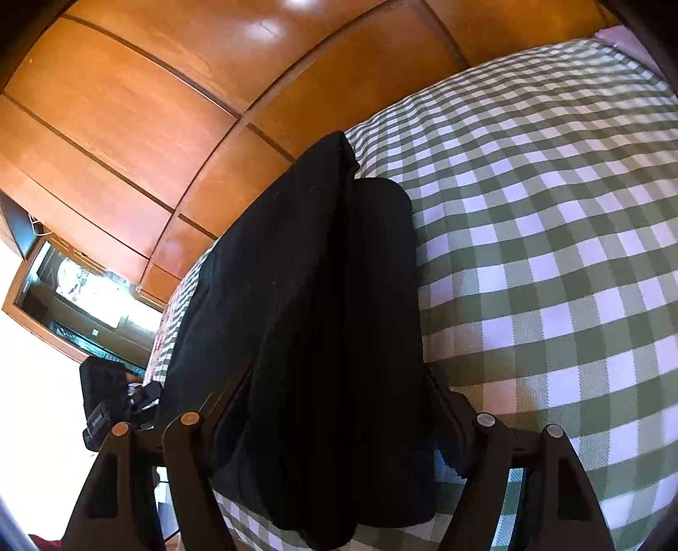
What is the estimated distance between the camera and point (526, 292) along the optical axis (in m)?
0.09

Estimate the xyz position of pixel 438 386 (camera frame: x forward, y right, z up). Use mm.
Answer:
(90, 40, -36)

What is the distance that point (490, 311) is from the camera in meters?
0.10

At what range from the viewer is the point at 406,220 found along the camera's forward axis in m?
0.14

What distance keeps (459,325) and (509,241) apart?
51 mm

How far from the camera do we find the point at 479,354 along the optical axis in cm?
9.7

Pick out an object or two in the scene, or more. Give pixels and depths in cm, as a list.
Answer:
- checked bedspread [551,254]: 8.9 cm

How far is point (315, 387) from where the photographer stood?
10.1 centimetres

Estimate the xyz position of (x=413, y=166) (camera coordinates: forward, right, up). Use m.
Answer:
(0.193, 0.066, 0.107)

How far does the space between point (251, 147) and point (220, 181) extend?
0.13 meters

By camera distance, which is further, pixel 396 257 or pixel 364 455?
pixel 396 257

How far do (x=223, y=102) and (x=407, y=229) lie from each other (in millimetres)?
484

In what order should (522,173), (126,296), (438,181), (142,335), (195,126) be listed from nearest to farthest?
1. (522,173)
2. (438,181)
3. (195,126)
4. (126,296)
5. (142,335)

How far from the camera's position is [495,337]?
0.10 meters

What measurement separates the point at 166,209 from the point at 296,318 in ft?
2.48

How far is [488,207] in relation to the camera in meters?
0.13

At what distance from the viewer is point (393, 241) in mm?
134

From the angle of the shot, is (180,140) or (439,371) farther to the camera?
(180,140)
